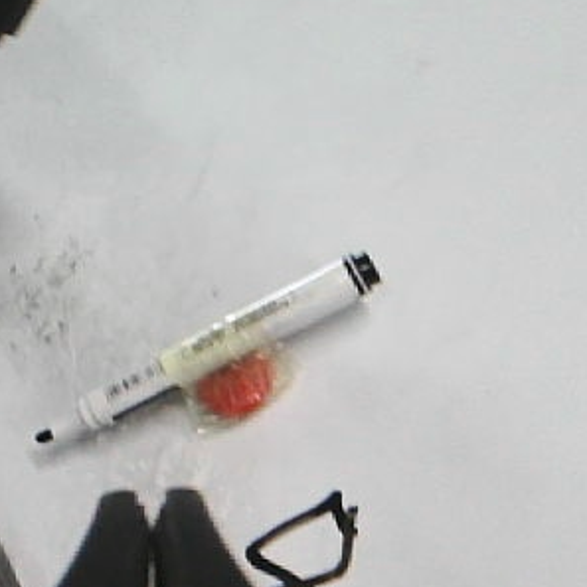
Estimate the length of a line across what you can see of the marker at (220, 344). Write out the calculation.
Real size ≈ 13.9 cm
Endpoints: (33, 438), (374, 267)
Apparent size = √((374 - 33)² + (438 - 267)²) = 381 px
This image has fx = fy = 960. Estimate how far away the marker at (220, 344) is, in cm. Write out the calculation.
Distance from the camera = focal length × real size / apparent size = 960 × 13.9 / 381 = 35.0 cm
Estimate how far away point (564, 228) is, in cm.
32.5
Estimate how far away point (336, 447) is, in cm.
32.6
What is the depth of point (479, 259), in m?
0.33
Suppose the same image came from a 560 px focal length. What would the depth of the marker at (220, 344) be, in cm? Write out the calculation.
Distance from the camera = focal length × real size / apparent size = 560 × 13.9 / 381 = 20.4 cm
